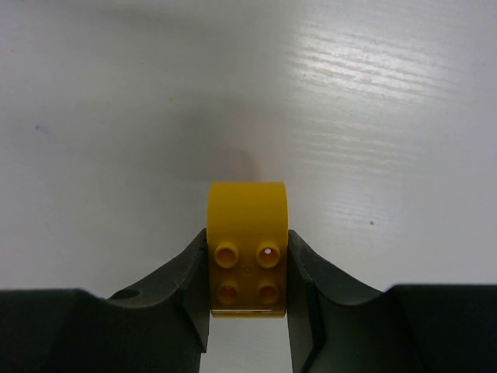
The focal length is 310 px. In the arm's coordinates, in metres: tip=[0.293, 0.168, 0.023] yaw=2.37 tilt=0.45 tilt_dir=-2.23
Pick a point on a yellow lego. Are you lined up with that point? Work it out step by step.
Yellow lego: pixel (247, 213)
Going straight down, the gripper lands at: (248, 236)
Offset right in the image ≈ 0.001 m
Offset up in the image ≈ 0.023 m
Image right, in the arm's axes = (cos(yaw), sin(yaw)) = (cos(2.37), sin(2.37)) = (-0.717, 0.697)
Image up, in the arm's axes = (-sin(yaw), cos(yaw)) = (-0.697, -0.717)
Move = offset right * image right + offset up * image up = 0.001 * (-0.717, 0.697) + 0.023 * (-0.697, -0.717) = (-0.017, -0.016) m
New position = tip + move = (0.293, 0.168) + (-0.017, -0.016) = (0.276, 0.152) m
Distance to move = sqrt((-0.017)^2 + (-0.016)^2) = 0.023 m
Lined up (within 0.02 m)? 0.023 >= 0.02, so no
